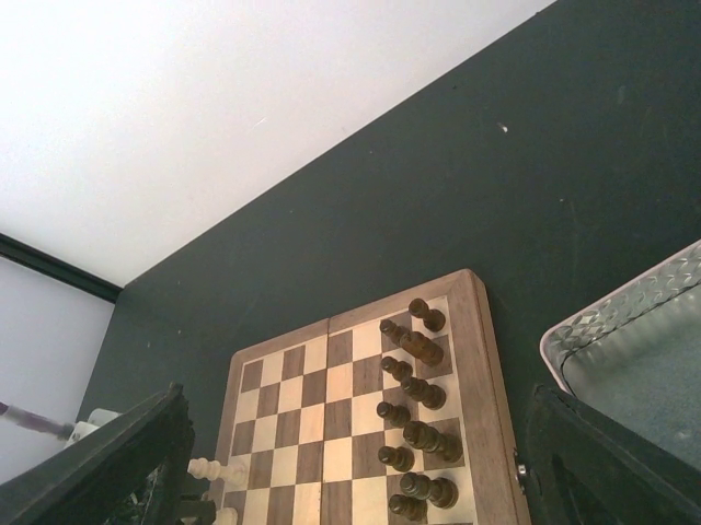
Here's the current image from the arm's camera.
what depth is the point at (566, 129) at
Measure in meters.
0.370m
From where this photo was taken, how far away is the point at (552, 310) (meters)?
0.303m
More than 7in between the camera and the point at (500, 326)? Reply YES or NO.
YES
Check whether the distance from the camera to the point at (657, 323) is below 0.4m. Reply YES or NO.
YES
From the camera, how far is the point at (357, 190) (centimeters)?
52.5cm
